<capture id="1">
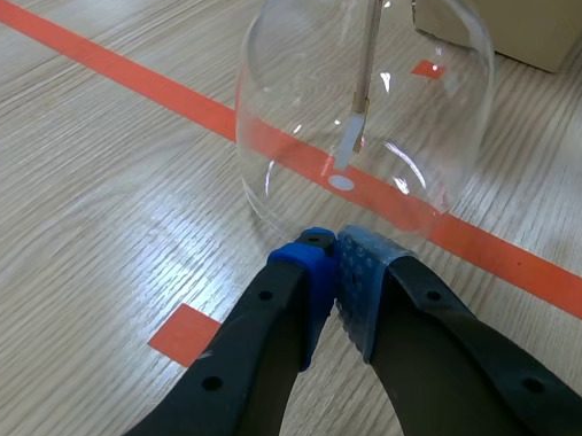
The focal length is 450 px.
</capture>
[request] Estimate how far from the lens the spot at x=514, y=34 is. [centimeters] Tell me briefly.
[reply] The depth is 27.6cm.
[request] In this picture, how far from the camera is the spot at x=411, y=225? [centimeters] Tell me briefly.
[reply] That's 19.3cm.
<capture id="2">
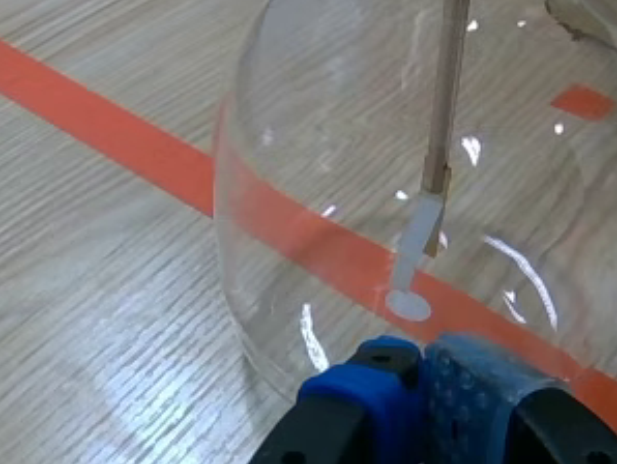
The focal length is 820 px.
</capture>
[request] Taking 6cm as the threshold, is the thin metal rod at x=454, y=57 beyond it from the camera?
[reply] yep
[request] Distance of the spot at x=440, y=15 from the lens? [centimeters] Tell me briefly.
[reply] Close to 13.1cm.
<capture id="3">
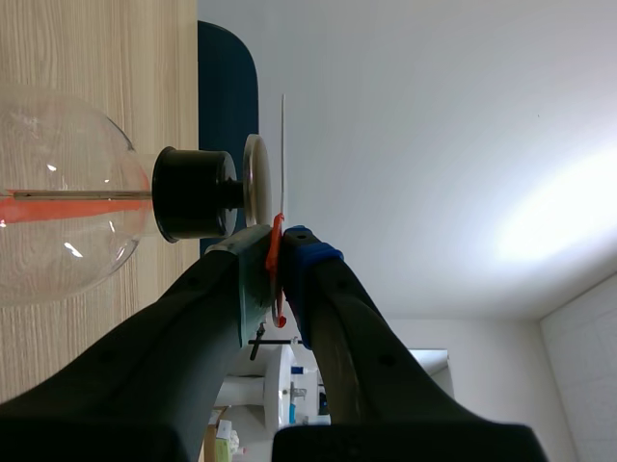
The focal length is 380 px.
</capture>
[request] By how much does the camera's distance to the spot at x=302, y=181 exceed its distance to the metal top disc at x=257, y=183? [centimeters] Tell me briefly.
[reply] Around 126.9cm deeper.
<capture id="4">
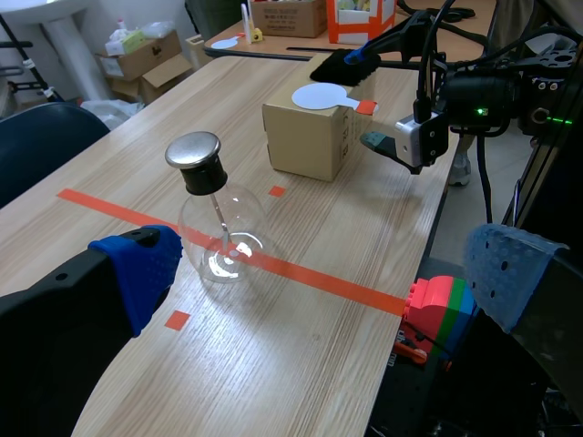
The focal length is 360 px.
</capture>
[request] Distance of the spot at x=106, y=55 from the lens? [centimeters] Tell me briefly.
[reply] Roughly 206.7cm from the viewpoint.
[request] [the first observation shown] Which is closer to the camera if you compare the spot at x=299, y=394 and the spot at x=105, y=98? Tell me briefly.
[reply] The spot at x=299, y=394 is nearer the lens.
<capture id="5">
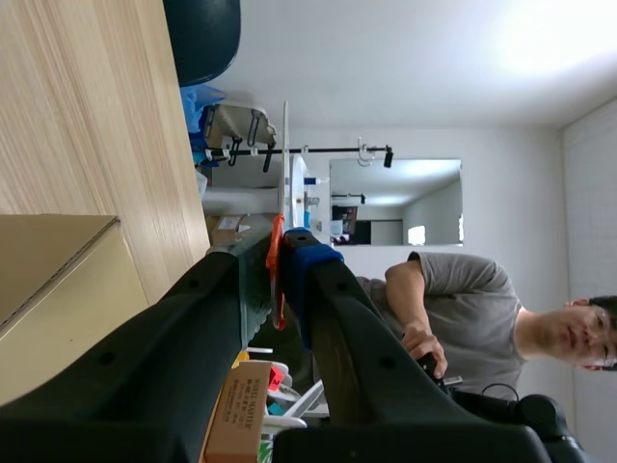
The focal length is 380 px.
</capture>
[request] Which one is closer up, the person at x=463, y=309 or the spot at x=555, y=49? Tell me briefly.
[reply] The person at x=463, y=309, I think.
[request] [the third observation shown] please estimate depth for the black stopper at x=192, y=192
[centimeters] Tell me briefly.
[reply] Maybe 14.3cm.
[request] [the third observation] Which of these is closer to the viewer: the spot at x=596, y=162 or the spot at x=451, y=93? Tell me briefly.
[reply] Closer: the spot at x=451, y=93
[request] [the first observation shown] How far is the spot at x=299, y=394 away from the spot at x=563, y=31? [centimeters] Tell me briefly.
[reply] approx 25.5cm
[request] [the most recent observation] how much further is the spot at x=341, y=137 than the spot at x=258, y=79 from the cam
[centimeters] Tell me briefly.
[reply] By about 69.0cm.
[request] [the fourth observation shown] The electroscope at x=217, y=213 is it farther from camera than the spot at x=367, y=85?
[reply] nope
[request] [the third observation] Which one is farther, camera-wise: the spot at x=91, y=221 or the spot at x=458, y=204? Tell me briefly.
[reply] The spot at x=458, y=204, by depth.
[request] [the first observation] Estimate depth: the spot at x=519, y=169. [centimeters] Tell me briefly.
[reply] Estimated at 22.3cm.
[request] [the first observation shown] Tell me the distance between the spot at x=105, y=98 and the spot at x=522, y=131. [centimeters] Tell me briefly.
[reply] I'd say 23.0cm.
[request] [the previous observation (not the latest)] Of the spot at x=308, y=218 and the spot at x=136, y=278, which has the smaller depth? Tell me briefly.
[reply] Closer: the spot at x=136, y=278
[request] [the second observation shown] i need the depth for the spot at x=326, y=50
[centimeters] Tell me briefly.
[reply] Depth: 14.3cm.
